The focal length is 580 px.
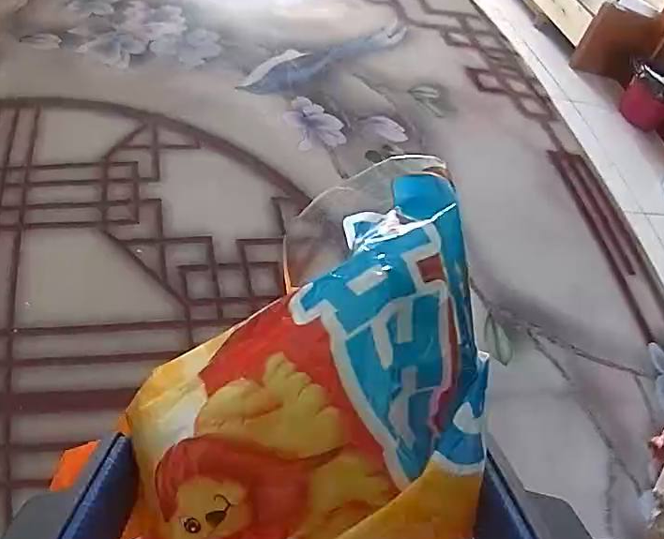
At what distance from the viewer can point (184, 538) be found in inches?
3.43

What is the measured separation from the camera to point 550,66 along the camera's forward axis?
2249 mm

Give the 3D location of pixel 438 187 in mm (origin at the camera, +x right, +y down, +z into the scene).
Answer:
(19, -15, 104)

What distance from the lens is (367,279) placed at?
0.302ft

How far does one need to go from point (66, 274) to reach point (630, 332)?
346 mm

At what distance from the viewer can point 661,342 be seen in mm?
354

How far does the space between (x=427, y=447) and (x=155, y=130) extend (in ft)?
1.005

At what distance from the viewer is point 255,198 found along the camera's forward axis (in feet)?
1.081

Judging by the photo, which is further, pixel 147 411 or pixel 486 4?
pixel 486 4

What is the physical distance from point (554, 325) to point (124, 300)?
9.71 inches

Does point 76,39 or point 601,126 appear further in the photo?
point 601,126

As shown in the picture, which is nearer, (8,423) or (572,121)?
(8,423)

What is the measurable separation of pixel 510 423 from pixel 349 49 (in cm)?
32.4

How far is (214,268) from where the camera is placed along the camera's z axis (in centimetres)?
29.4

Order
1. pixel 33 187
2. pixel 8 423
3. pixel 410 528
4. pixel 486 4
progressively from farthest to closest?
pixel 486 4
pixel 33 187
pixel 8 423
pixel 410 528

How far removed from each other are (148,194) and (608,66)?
8.480ft

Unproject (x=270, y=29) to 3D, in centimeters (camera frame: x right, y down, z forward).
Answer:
(-4.8, -19.8, 44.6)

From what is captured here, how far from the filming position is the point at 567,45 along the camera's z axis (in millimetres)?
2442

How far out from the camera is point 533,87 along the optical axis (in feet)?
1.664

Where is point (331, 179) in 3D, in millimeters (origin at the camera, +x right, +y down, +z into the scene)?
(0, -56, 354)

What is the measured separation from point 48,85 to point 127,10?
117mm

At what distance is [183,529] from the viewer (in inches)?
3.44

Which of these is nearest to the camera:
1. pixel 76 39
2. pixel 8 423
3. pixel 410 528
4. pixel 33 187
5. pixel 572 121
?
pixel 410 528
